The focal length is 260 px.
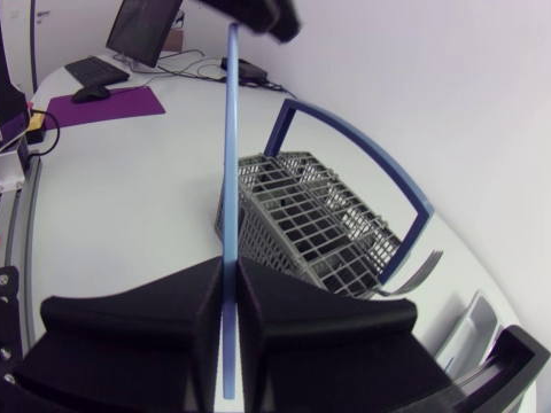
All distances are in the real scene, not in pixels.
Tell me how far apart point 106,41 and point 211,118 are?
2.111m

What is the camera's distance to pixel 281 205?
0.967 ft

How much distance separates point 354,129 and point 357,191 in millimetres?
373

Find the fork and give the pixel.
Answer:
(418, 272)

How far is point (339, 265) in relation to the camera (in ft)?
0.854

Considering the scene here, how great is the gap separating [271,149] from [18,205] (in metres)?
0.382

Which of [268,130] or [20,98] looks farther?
[268,130]

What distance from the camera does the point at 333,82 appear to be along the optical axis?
33.21 inches

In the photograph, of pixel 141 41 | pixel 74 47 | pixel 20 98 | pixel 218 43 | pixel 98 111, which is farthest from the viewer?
pixel 74 47

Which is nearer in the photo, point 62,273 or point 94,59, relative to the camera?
point 62,273

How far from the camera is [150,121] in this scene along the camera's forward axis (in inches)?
22.75

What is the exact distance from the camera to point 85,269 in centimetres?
26.5

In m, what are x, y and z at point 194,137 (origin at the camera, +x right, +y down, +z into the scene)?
(-0.185, -0.162, 0.569)

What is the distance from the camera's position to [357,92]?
781mm

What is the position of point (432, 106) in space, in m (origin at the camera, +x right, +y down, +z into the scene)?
(0.450, -0.266, 0.596)

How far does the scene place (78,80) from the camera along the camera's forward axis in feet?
2.234

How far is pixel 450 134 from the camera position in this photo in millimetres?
577

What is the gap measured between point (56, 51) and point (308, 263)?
2781 millimetres
